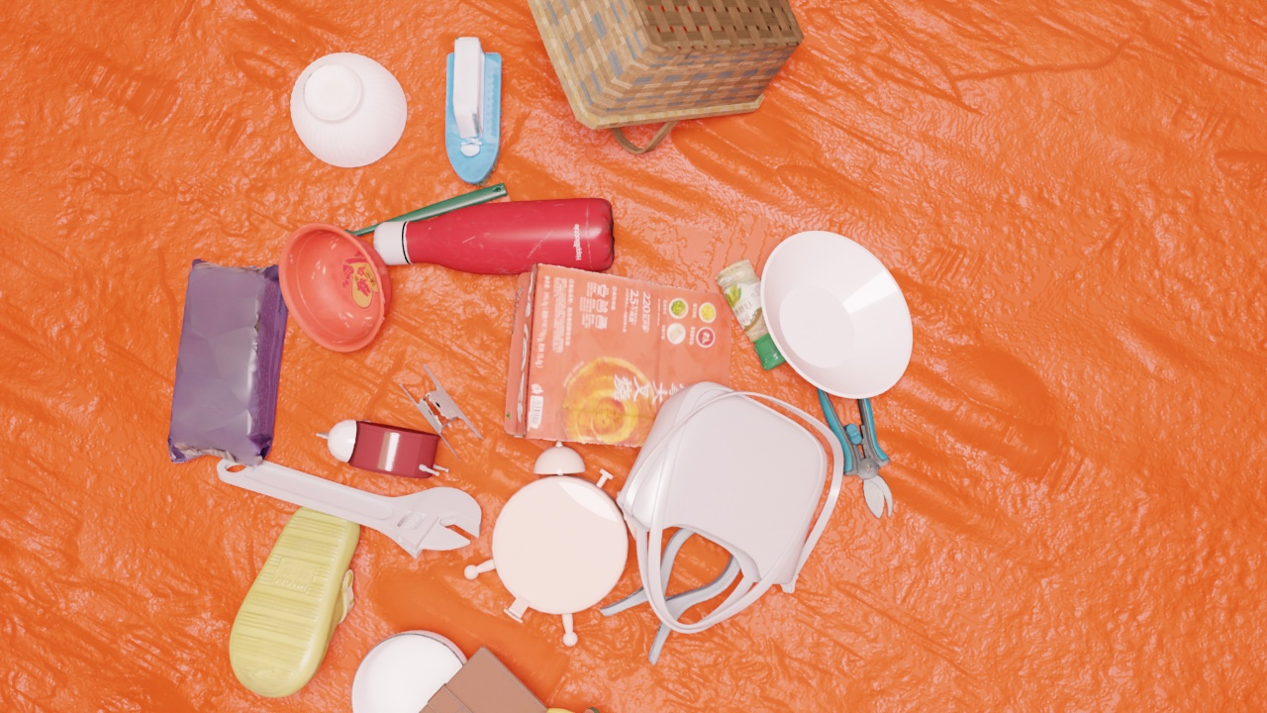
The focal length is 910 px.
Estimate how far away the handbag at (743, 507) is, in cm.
84.3
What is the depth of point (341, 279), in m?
0.879
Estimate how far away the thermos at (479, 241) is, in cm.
90.6
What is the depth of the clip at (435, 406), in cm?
90.8
